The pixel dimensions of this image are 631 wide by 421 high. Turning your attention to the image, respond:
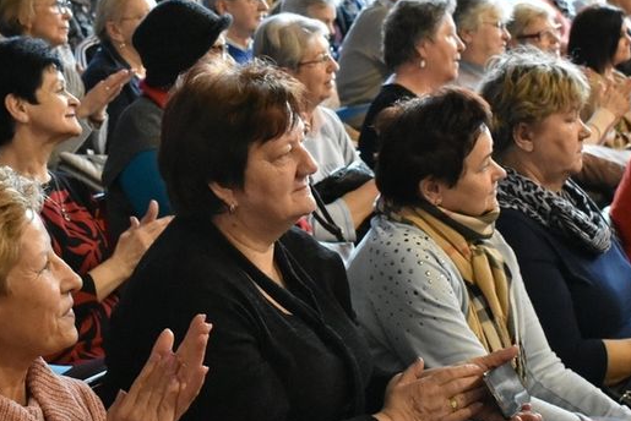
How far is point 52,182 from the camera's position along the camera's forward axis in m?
3.44

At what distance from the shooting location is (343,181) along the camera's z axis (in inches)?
139

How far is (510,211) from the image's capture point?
10.0 ft

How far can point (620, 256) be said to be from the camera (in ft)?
10.8

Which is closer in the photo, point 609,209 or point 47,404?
point 47,404

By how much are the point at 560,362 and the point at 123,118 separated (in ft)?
4.48

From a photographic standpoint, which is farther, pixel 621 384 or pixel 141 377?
pixel 621 384

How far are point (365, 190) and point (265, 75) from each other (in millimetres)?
1087

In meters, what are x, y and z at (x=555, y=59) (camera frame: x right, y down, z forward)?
(0.57, -0.36, 3.28)

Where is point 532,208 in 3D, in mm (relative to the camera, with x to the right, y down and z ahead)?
(481, -5, 3064)

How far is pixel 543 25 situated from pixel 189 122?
124 inches

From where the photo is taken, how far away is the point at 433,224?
9.00 ft

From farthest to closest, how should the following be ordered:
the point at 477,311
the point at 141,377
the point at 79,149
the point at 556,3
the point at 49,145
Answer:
1. the point at 556,3
2. the point at 79,149
3. the point at 49,145
4. the point at 477,311
5. the point at 141,377

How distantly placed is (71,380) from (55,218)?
3.76 feet

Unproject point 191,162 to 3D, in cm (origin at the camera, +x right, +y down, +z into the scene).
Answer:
(-22, -9, 246)

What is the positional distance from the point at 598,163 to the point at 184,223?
2.39 meters

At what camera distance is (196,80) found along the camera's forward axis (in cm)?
250

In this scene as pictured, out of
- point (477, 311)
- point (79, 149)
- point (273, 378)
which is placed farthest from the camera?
point (79, 149)

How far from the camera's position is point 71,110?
132 inches

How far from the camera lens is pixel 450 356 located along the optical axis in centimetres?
262

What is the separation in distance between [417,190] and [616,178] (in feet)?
6.27

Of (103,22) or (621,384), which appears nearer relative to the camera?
(621,384)

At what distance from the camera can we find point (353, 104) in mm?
5864
